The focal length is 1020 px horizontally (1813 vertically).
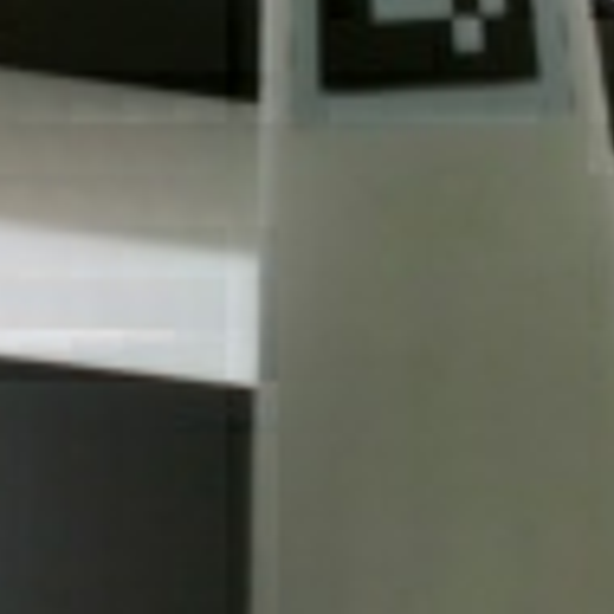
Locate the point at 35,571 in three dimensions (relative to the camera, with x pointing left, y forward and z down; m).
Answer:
(0.077, 0.301, 0.042)

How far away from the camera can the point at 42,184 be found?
0.712ft

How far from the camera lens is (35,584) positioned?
303 millimetres

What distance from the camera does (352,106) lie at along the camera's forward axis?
87mm

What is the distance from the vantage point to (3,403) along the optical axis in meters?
0.276

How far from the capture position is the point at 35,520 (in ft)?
0.959

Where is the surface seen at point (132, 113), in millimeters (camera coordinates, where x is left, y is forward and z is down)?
(38, 227, -24)

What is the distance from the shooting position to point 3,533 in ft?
0.971

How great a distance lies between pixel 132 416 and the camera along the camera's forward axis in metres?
0.273

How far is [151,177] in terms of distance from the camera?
0.218 metres

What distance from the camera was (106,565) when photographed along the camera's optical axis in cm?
29.7

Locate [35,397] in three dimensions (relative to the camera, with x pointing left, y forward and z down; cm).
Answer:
(7.1, 27.4, 1.3)
